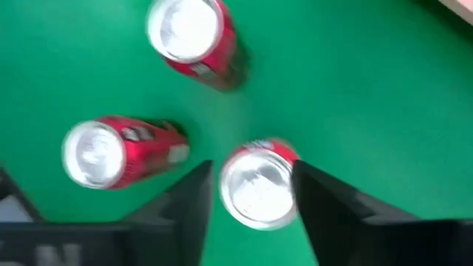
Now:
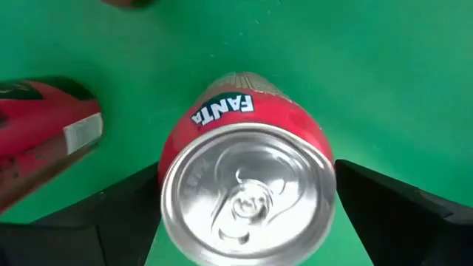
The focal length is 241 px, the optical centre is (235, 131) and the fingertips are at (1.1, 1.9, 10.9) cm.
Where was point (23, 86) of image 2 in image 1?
[161, 122]
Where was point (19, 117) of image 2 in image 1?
[159, 136]
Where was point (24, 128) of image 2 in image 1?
[160, 142]
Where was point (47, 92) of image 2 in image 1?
[169, 128]
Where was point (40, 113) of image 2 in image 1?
[166, 137]
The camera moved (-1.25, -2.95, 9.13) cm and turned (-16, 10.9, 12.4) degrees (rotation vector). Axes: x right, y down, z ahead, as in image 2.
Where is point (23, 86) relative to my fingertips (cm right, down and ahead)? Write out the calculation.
Match in image 1: (161, 122)
Lens distortion: small
With the camera's turn undone = (161, 122) rotated by (16, -10.9, -12.4) degrees = (94, 73)
Disparity in x = 94 - 23 = 71 px
Pixels from centre = 94 - 235 = -141 px
Depth = (focal length * move right - pixels from centre * move ahead) / disparity = (241 * (-1.25) - (-141) * 9.13) / 71 = (-301.25 - (-1287.33)) / 71 = 986.08 / 71 = 13.9 cm
Right of the camera: about -12.4 cm
Down from the camera: about -2.7 cm
Offset = (right, down, depth) - fingertips = (-12.4, -2.7, 13.9) - (1.1, 1.9, 10.9) = (-13.5, -4.6, 3.0) cm
Between the fingers? no
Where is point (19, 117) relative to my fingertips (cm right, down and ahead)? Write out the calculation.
Match in image 1: (159, 136)
Lens distortion: small
With the camera's turn undone = (159, 136) rotated by (16, -10.9, -12.4) degrees = (98, 89)
Disparity in x = 98 - 19 = 79 px
Pixels from centre = 98 - 235 = -137 px
Depth = (focal length * move right - pixels from centre * move ahead) / disparity = (241 * (-1.25) - (-137) * 9.13) / 79 = (-301.25 - (-1250.81)) / 79 = 949.56 / 79 = 12.0 cm
Right of the camera = (x - centre x) * depth / focal length = (19 - 235) * 12.0 / 241 = -10.8 cm
Down from the camera = (y - centre y) * depth / focal length = (117 - 131) * 12.0 / 241 = -0.7 cm
Offset = (right, down, depth) - fingertips = (-10.8, -0.7, 12.0) - (1.1, 1.9, 10.9) = (-11.9, -2.6, 1.1) cm
Between the fingers? no
